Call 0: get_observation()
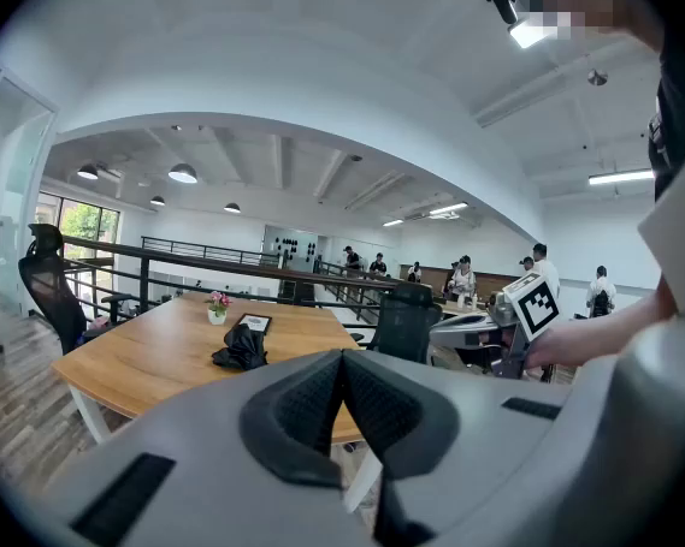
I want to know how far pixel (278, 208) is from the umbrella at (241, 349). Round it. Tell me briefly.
approx 5.9 meters
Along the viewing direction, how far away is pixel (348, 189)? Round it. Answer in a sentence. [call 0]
I'd say 5.2 meters.
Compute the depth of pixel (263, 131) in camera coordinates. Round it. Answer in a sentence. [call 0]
Its depth is about 1.2 meters.
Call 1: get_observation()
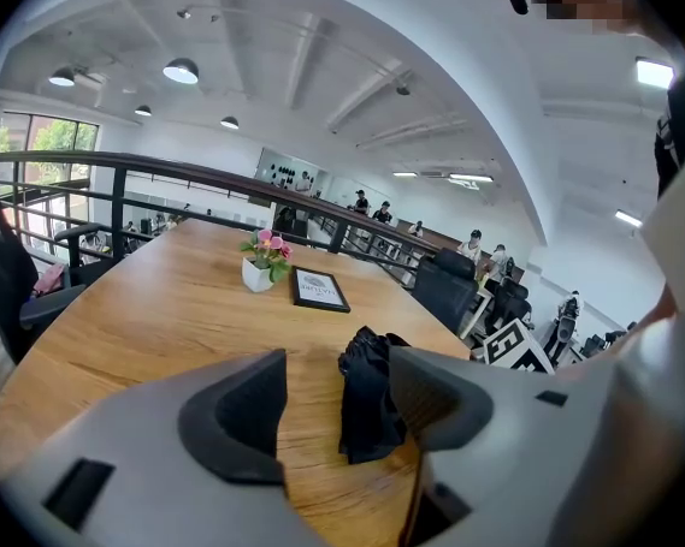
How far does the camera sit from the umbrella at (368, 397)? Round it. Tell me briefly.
0.2 meters, roughly.
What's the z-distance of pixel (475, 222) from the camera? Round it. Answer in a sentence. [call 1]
It's roughly 4.3 meters from the lens.
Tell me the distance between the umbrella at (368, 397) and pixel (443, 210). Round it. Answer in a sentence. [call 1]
The distance is about 5.9 meters.
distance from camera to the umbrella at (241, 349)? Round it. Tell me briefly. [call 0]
Maybe 0.5 meters.
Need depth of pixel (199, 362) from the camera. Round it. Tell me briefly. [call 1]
Roughly 0.2 meters.
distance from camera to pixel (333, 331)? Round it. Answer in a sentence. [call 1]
I'd estimate 0.4 meters.
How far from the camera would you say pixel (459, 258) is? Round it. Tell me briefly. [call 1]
Looks like 1.2 meters.
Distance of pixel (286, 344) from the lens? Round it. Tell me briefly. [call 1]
Looks like 0.3 meters.
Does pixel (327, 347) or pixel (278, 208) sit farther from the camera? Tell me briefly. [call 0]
pixel (278, 208)
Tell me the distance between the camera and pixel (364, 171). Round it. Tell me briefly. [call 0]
Estimated at 4.2 meters.
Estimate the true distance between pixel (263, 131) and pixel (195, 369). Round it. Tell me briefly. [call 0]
About 1.7 meters apart.
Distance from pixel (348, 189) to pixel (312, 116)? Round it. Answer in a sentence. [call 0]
That's roughly 4.3 meters.
